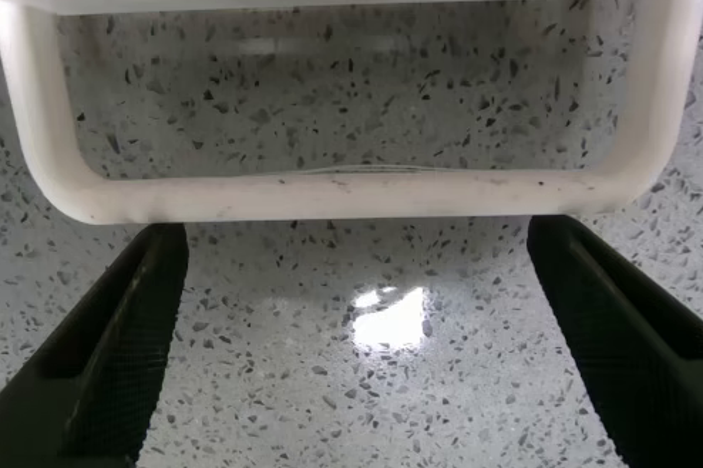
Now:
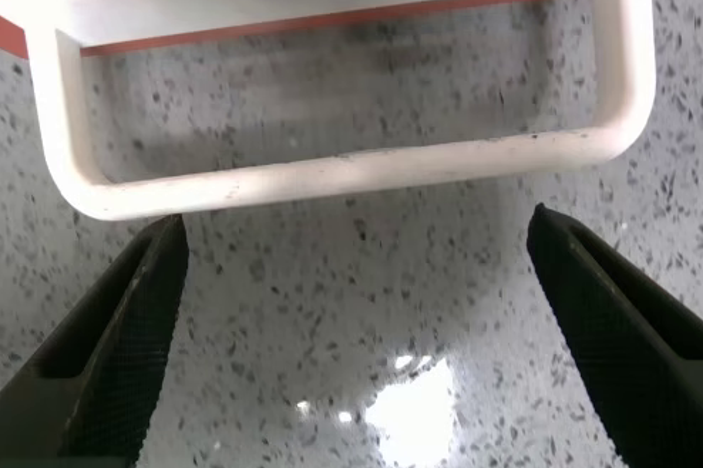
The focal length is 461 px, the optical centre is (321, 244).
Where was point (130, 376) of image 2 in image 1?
on the gripper
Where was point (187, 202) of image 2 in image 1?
moved
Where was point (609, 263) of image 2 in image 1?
on the gripper
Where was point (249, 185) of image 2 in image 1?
moved
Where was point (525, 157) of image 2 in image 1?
moved
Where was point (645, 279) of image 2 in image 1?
on the gripper
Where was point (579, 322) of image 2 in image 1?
on the gripper
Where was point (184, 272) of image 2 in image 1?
on the gripper
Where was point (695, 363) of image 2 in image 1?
on the gripper
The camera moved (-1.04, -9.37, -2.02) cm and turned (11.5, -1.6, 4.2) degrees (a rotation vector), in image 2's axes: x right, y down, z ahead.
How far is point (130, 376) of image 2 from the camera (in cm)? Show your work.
In image 1: it moves with the camera, so can't triangulate
Estimated depth ~ 8.2 cm
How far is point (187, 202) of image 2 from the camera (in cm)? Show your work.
In image 1: it moved, so can't triangulate
Estimated depth ~ 11.4 cm
